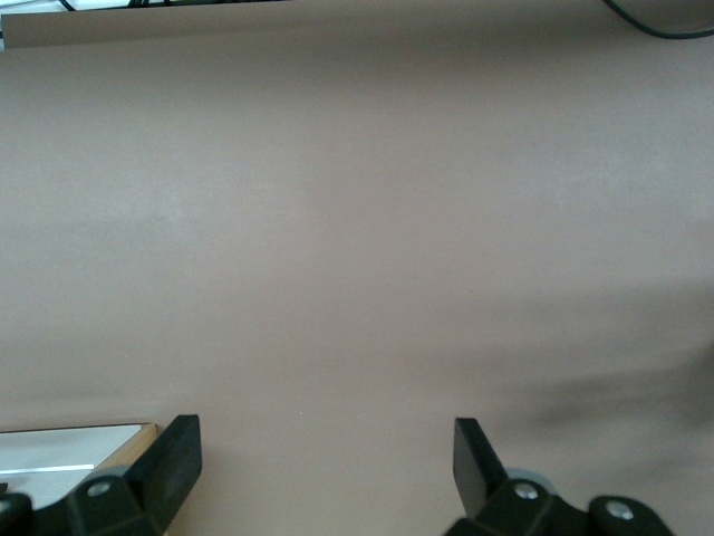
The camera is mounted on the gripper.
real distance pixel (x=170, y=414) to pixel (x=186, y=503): 4.9 in
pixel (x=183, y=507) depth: 22.7 in
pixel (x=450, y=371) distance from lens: 21.9 in
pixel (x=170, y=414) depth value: 22.3 in
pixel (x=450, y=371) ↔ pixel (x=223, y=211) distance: 13.9 in
